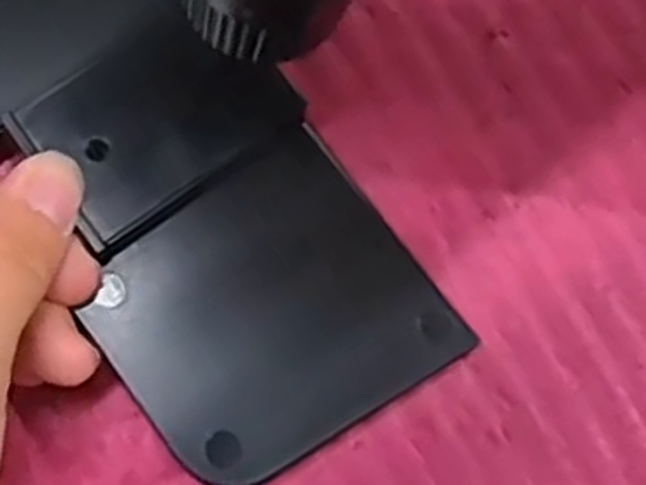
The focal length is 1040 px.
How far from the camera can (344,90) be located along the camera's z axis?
26.6 cm

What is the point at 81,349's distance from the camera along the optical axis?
21.6 centimetres

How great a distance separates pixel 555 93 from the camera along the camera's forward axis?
0.884 ft

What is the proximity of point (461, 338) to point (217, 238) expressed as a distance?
59mm

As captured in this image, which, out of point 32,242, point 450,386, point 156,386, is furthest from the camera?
point 450,386

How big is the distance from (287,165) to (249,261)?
0.96 inches

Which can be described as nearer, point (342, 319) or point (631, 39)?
point (342, 319)

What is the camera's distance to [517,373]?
0.26 meters

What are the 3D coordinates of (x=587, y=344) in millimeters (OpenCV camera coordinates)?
(62, 24, 263)

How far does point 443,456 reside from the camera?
0.26 metres

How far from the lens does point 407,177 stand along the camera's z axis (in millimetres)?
262

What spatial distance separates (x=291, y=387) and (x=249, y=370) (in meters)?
0.01

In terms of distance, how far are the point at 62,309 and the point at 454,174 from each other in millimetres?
104

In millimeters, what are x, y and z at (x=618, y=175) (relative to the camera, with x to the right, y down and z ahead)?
(72, -17, 269)

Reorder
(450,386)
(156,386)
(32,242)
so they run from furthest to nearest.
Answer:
1. (450,386)
2. (156,386)
3. (32,242)

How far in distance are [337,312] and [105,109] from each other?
71mm

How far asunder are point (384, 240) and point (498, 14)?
70 mm

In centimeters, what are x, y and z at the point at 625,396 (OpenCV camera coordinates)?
(7.0, 3.6, 26.3)

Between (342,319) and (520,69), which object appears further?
(520,69)

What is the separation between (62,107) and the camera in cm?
23.6

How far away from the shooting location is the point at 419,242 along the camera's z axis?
261 mm

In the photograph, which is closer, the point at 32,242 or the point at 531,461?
the point at 32,242

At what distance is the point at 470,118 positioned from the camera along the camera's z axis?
0.873 ft
